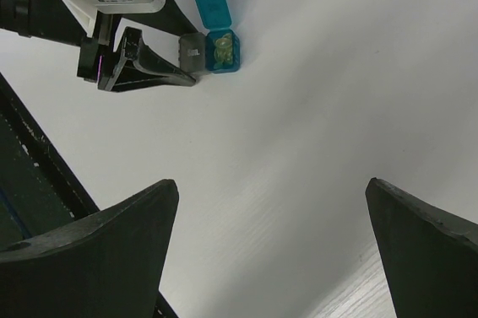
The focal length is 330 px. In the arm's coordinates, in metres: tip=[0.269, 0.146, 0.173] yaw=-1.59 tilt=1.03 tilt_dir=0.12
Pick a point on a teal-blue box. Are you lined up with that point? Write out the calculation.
Teal-blue box: pixel (222, 51)
Going straight down, the gripper lands at: (311, 187)
Offset right in the picture ≈ -0.079 m
Offset up in the picture ≈ 0.128 m
Picture right, in the arm's axes = (cos(yaw), sin(yaw)) = (cos(-1.59), sin(-1.59)) = (-0.019, -1.000)
Picture up, in the arm's axes = (-sin(yaw), cos(yaw)) = (1.000, -0.019)
Move = offset right × picture right + offset up × picture up = -0.079 × (-0.019, -1.000) + 0.128 × (1.000, -0.019) = (0.130, 0.077) m
Target = tip + move = (0.269, 0.146) + (0.130, 0.077) = (0.399, 0.223) m
Length of the move = √(0.130² + 0.077²) = 0.151 m
Lined up (within 0.02 m)? 0.151 ≥ 0.02, so no
